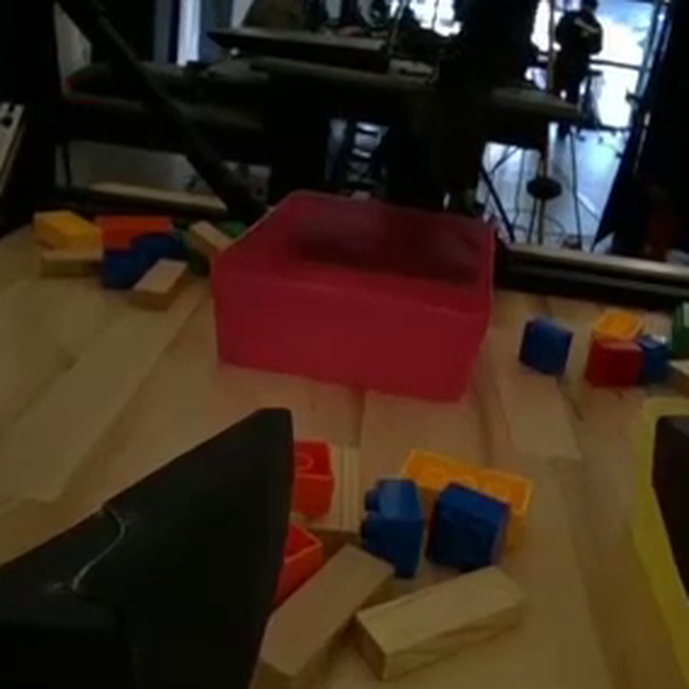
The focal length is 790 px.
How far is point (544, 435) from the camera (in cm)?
50.1
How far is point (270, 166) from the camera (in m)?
1.11
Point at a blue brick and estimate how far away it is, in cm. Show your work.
Position in the image: (467, 534)
Edges: (434, 521), (502, 538)
Size in the image = √((502 − 434)² + (538 − 521)²) = 70 px
True size ≈ 3.1 cm
Distance = focal length × true size / size in the image = 790 × 3.1 / 70 = 35.0 cm
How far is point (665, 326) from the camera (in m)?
0.74
